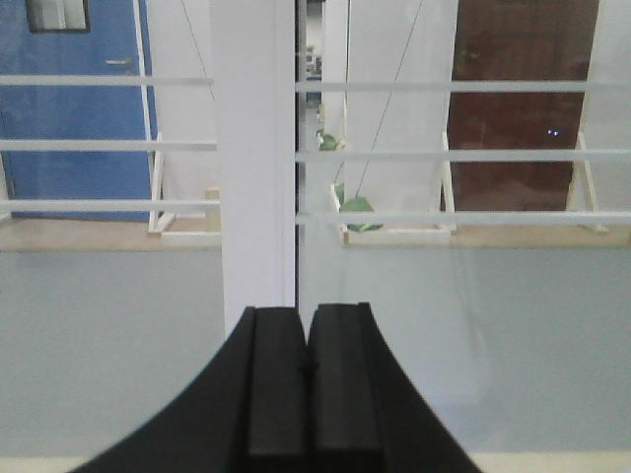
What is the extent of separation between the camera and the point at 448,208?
52.4 cm

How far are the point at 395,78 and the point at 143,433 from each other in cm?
47.2

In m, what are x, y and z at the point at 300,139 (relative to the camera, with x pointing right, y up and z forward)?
(-0.002, 0.080, 0.508)

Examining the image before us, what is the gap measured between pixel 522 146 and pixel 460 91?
3.34 inches

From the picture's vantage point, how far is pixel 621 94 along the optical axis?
466 mm

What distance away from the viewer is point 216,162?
0.503m

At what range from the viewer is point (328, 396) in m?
0.082

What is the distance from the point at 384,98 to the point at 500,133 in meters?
0.121

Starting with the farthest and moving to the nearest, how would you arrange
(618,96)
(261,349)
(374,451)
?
(618,96) → (261,349) → (374,451)

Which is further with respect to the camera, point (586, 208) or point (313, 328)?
point (586, 208)

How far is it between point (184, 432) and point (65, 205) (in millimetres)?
516

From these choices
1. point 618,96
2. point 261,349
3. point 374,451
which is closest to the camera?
point 374,451

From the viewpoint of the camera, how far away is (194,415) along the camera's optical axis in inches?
2.96

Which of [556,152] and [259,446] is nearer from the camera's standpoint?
[259,446]

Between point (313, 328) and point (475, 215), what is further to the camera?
point (475, 215)

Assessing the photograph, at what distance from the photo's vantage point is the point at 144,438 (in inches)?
2.75

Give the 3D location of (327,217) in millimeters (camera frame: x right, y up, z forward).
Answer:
(29, -1, 536)

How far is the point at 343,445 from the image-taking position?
71 mm

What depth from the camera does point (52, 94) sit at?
50.6 cm

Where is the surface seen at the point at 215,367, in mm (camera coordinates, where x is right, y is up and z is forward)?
(-16, -28, 90)

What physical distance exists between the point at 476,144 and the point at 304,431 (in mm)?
469

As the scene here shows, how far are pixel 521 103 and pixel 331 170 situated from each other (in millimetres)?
198

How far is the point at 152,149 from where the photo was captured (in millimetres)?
517
